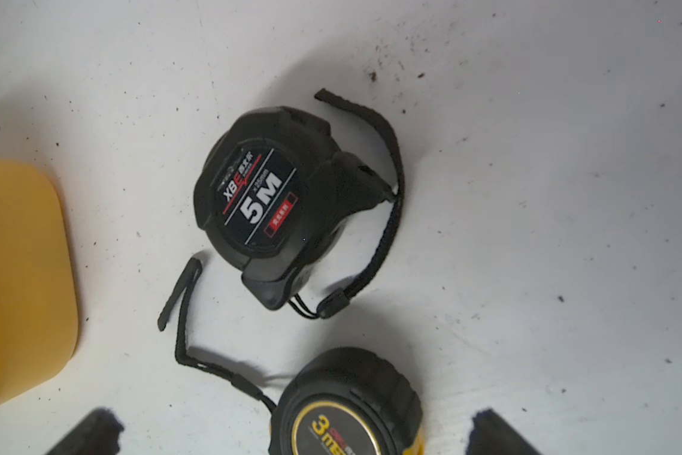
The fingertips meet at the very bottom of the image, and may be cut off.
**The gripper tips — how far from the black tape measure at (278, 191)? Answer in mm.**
About 86 millimetres.

